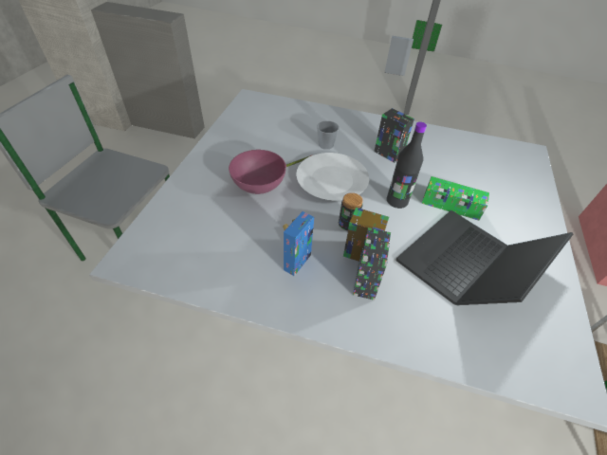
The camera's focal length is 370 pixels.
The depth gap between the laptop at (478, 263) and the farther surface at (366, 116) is 53.1 cm.
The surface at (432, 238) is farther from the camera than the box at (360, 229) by 15.5 cm.
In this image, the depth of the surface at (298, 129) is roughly 154.8 cm.
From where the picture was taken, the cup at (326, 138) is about 141.7 cm away.
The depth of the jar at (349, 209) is 111.2 cm.
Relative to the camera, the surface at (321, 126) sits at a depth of 145.6 cm.
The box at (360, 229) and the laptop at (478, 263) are 38.9 cm apart.
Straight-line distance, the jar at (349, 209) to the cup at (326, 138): 41.8 cm.
